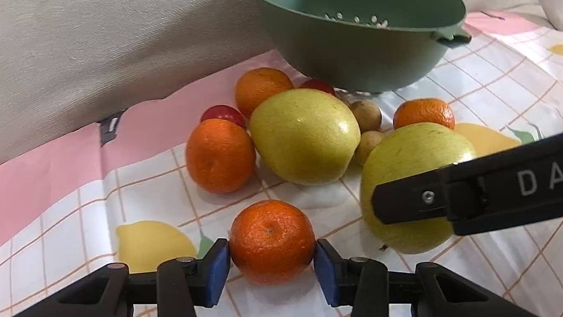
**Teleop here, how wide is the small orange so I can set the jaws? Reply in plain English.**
Maybe 3.9 cm.

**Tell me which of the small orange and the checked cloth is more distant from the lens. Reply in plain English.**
the checked cloth

